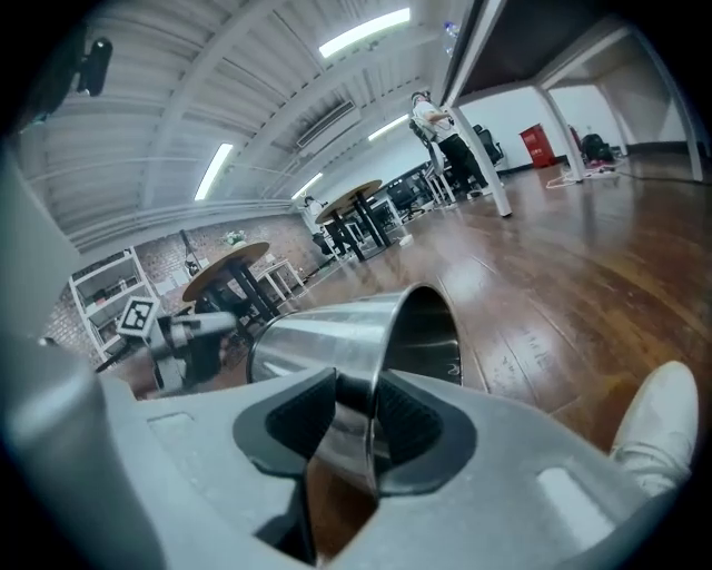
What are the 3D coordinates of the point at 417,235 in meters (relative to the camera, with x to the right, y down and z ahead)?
(0.611, -0.527, 1.631)

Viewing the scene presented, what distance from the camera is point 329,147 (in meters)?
3.516

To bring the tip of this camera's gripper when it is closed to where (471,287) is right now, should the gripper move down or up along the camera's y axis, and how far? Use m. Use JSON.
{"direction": "up", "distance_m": 0.050}

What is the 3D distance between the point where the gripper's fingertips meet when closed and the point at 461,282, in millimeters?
565

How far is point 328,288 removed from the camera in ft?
5.703

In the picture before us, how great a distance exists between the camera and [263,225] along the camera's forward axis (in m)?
4.365

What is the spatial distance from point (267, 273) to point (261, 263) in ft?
2.594

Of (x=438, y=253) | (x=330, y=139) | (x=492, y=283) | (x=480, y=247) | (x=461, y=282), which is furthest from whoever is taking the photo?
(x=330, y=139)

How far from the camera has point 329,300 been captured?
1.290 m

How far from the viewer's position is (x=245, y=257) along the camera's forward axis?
1399mm

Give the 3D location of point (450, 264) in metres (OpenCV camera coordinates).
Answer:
(0.408, -0.100, 0.691)

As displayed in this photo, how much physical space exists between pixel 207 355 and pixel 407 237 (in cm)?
172.4

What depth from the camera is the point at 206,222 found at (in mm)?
2765

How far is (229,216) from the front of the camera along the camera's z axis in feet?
11.008

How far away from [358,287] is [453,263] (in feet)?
2.079

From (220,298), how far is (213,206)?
9.089 ft

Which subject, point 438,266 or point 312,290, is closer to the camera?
point 438,266

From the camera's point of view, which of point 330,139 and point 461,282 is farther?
point 330,139

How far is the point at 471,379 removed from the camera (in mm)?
251

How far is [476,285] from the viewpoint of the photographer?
1.536ft

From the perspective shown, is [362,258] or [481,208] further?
[362,258]

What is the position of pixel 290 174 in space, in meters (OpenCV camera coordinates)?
(-1.806, -3.029, 3.858)

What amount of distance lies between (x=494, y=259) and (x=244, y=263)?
195.0 centimetres

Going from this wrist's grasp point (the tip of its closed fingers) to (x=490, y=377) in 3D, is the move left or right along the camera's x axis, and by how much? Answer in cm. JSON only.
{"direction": "right", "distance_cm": 23.8}

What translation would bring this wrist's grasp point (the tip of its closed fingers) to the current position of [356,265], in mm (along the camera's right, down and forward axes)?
(-12, -312, 1927)

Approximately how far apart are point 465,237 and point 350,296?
773 millimetres

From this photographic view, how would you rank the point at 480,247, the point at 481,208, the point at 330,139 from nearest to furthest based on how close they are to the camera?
the point at 480,247 → the point at 481,208 → the point at 330,139
